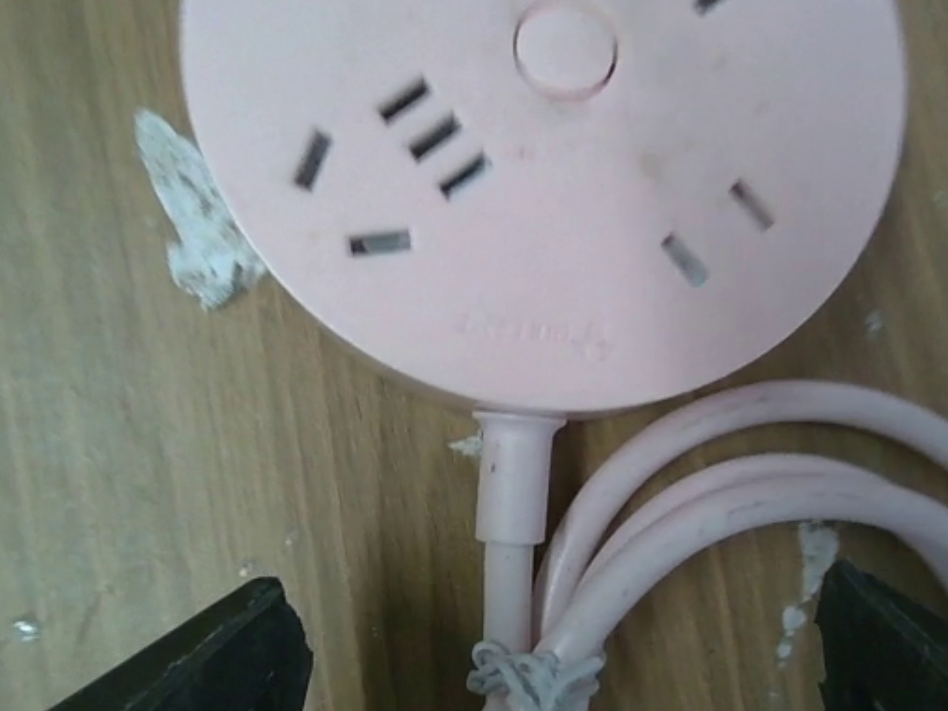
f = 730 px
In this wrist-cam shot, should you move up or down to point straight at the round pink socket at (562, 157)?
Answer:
up
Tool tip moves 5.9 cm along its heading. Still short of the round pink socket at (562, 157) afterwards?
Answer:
Nope.
